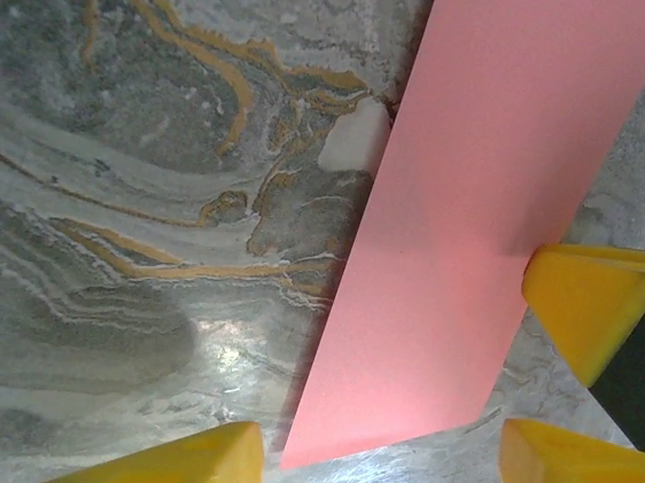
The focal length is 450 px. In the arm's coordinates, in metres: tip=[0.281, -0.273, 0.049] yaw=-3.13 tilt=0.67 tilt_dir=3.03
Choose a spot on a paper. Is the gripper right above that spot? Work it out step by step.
Paper: at (523, 86)
Where the gripper would land: (296, 358)
Error right in the picture ≈ 0.075 m
Error up in the picture ≈ 0.060 m
Picture right, in the arm's axes = (cos(yaw), sin(yaw)) = (cos(-3.13), sin(-3.13)) = (-1.000, -0.012)
Picture up, in the arm's axes = (-sin(yaw), cos(yaw)) = (0.012, -1.000)
Move = error right × picture right + error up × picture up = 0.075 × (-1.000, -0.012) + 0.060 × (0.012, -1.000) = (-0.074, -0.061) m
Target = tip + move = (0.281, -0.273) + (-0.074, -0.061) = (0.207, -0.334) m
Distance to move = √((-0.074)² + (-0.061)²) = 0.096 m
Lined up (within 0.02 m)? 0.096 ≥ 0.02, so no
